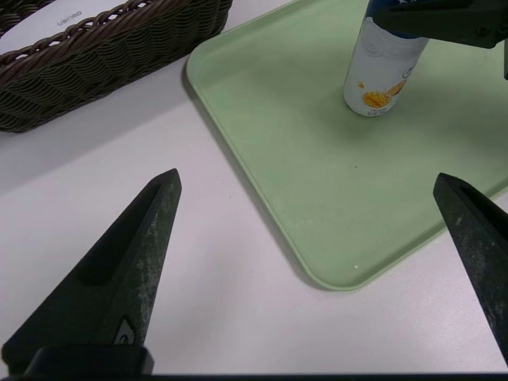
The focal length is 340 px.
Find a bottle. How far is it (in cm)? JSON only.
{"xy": [378, 79], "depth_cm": 26.0}
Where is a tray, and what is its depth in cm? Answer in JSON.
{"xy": [312, 159], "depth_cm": 30.8}
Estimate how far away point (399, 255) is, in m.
0.282
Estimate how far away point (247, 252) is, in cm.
28.4
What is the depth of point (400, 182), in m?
0.302
